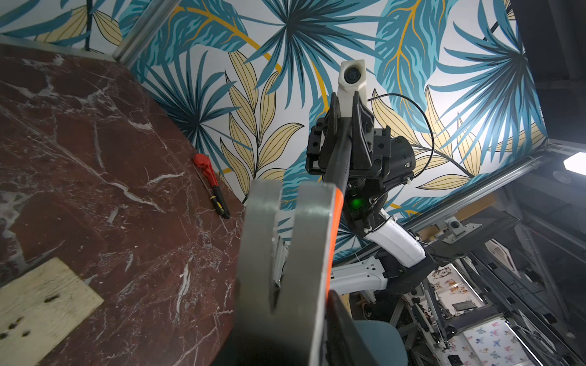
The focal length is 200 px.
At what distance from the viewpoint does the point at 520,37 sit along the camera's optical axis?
1.814 feet

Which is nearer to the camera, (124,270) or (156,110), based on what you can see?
(124,270)

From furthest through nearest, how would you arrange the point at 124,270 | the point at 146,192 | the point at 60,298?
the point at 146,192
the point at 124,270
the point at 60,298

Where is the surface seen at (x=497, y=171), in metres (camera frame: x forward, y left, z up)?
(0.687, -0.683, 0.033)

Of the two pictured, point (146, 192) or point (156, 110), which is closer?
point (146, 192)

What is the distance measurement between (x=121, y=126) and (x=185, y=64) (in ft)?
0.924

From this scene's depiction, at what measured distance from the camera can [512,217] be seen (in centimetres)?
63.8

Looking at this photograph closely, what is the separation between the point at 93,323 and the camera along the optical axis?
28.3 centimetres

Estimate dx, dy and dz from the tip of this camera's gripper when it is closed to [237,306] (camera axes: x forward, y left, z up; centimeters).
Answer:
(-3.7, 1.6, 1.8)

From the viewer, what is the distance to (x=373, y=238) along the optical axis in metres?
0.389

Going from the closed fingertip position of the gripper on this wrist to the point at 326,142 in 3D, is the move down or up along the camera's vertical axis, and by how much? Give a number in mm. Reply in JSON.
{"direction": "up", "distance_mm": 92}

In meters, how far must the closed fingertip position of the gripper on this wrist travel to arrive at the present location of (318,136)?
0.206

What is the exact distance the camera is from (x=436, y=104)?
0.625m

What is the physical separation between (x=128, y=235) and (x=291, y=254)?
0.445 metres

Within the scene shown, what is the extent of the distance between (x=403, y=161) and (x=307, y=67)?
0.447m

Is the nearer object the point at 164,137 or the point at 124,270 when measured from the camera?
the point at 124,270

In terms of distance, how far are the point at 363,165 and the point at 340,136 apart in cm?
4.2

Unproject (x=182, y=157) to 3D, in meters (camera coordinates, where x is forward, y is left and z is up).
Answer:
(0.614, 0.327, 0.067)

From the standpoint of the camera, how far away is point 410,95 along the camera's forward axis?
622mm

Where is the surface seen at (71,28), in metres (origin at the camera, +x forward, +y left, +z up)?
(0.481, 0.518, 0.336)

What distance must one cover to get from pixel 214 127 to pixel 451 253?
86.0 centimetres

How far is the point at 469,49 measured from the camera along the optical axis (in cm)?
57.0

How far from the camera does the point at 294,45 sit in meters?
0.602

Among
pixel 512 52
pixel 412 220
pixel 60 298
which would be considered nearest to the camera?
pixel 60 298

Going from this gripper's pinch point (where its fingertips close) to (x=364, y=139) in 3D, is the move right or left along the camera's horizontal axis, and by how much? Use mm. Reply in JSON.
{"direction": "right", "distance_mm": 73}

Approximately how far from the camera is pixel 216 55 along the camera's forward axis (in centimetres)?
63.1

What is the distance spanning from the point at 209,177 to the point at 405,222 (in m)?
0.718
